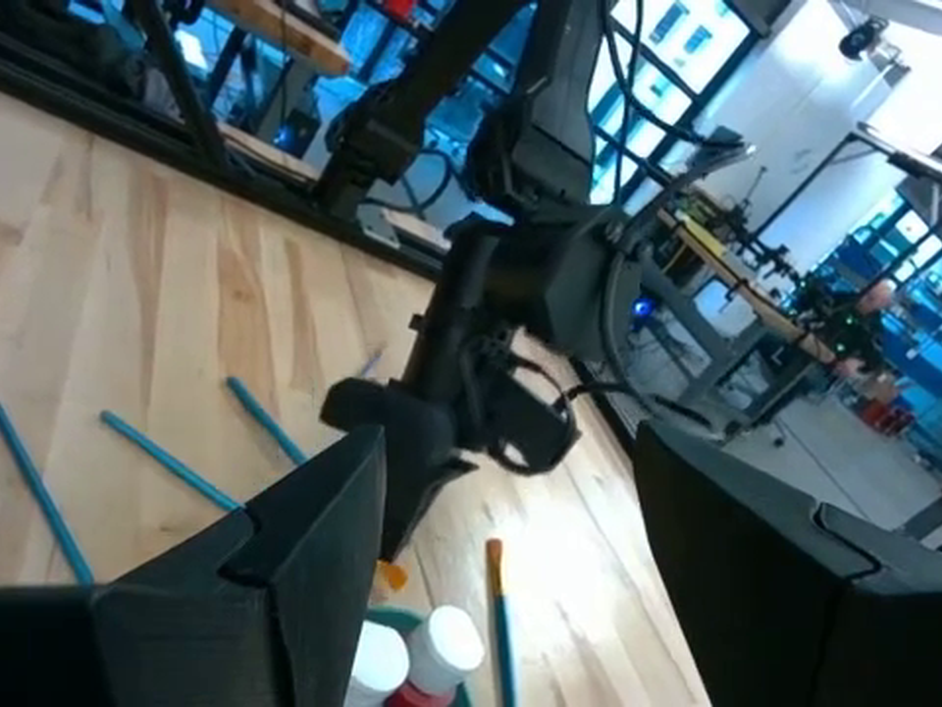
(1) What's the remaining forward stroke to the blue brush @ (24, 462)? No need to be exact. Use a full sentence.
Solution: The approach depth from the fingertips to the blue brush @ (24, 462) is about 17 centimetres.
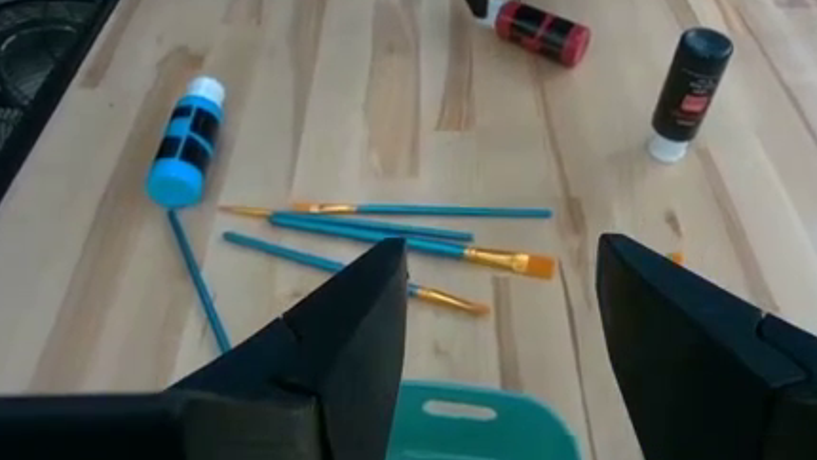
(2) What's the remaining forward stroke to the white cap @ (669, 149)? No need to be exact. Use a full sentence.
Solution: The approach depth from the fingertips to the white cap @ (669, 149) is about 33 centimetres.
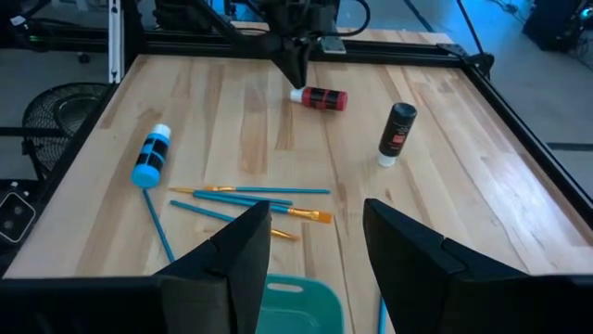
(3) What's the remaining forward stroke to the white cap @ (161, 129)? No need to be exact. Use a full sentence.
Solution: The approach depth from the fingertips to the white cap @ (161, 129) is about 33 centimetres.
